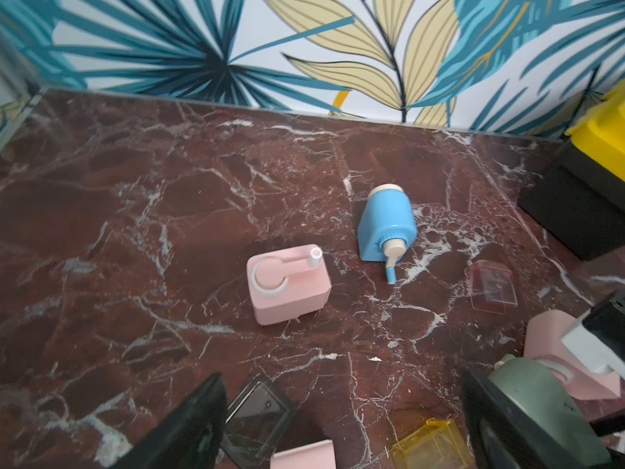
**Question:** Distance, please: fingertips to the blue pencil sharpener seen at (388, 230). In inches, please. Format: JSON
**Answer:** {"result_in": 8.6}

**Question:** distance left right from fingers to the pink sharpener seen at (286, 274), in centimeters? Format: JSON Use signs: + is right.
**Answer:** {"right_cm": -5.6}

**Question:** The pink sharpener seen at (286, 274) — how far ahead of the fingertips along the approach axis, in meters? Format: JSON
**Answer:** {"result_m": 0.146}

